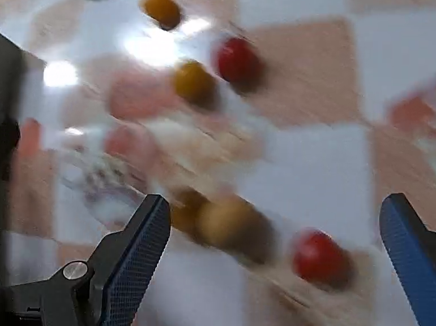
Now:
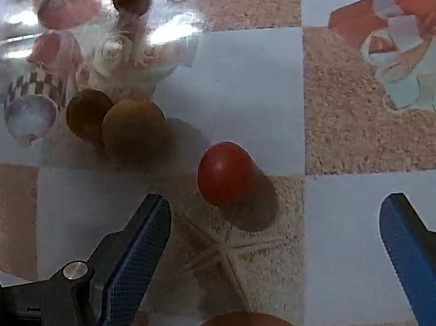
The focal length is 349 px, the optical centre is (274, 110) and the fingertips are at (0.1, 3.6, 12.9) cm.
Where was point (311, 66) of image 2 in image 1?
[372, 155]
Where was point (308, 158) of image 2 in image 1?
[375, 233]
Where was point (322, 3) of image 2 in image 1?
[376, 95]
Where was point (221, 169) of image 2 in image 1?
[307, 250]
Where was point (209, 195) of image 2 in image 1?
[299, 272]
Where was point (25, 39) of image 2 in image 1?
[95, 128]
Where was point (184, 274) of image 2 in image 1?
out of view
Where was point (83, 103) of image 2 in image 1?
[177, 200]
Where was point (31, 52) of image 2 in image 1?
[105, 143]
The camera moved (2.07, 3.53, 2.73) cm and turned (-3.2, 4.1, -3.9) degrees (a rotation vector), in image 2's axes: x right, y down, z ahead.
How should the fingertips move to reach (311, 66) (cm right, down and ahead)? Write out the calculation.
Same point in image 1: (372, 155)
Lens distortion: small
Corrected for the turn = (372, 155) rotated by (3.2, -4.1, 3.9) degrees = (343, 140)
Disparity in y = 140 - 66 = 74 px
Pixels from centre = 140 - 110 = 30 px
Depth = (focal length * move down - pixels from centre * move ahead) / disparity = (349 * 3.53 - 30 * 2.73) / 74 = (1231.97 - 81.9) / 74 = 1150.07 / 74 = 15.5 cm
Right of the camera = (x - centre x) * depth / focal length = (311 - 274) * 15.5 / 349 = 1.6 cm
Down from the camera = (y - centre y) * depth / focal length = (66 - 110) * 15.5 / 349 = -2.0 cm
From the fingertips = (right, down, depth) - fingertips = (1.6, -2.0, 15.5) - (0.1, 3.6, 12.9) = (1.5, -5.6, 2.6) cm
Between the fingers? no
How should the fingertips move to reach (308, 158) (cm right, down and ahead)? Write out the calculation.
Same point in image 1: (375, 233)
Lens distortion: too large to triangulate
Depth ≈ 13.7 cm
Right of the camera = (x - centre x) * depth / focal length = (308 - 274) * 13.7 / 349 = 1.3 cm
Down from the camera = (y - centre y) * depth / focal length = (158 - 110) * 13.7 / 349 = 1.9 cm
From the fingertips = (right, down, depth) - fingertips = (1.3, 1.9, 13.7) - (0.1, 3.6, 12.9) = (1.2, -1.7, 0.8) cm
Between the fingers? maybe
